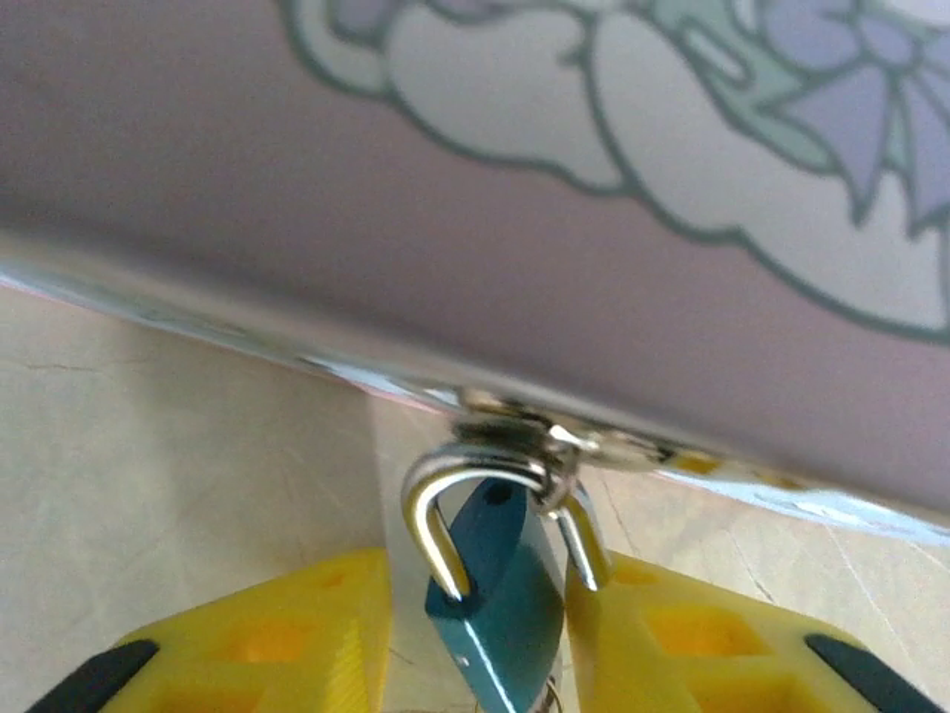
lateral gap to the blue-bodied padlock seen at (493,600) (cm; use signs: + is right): 0.2
